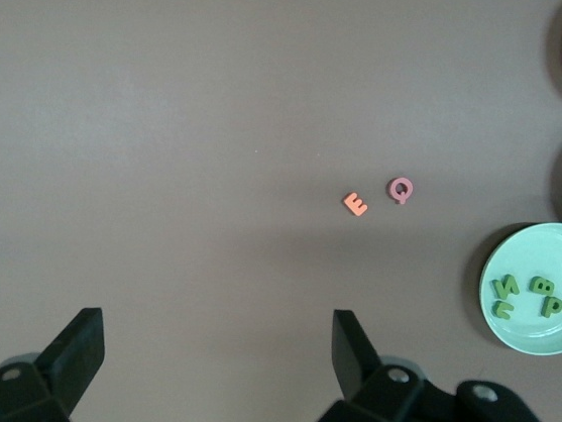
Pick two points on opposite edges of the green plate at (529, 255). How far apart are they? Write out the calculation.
Physical size ~ 17.8 cm
Edge pixels: (520, 231), (520, 350)
Size in the image = 350 - 231 = 119 px
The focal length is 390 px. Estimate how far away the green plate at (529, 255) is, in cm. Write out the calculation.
Depth = focal length * physical size / size in the image = 390 * 17.8 / 119 = 58.3 cm
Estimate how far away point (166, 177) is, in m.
0.565
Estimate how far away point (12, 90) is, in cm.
54.8
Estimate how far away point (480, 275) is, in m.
0.590
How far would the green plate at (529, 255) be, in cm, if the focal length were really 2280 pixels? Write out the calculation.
Depth = focal length * physical size / size in the image = 2280 * 17.8 / 119 = 341.0 cm
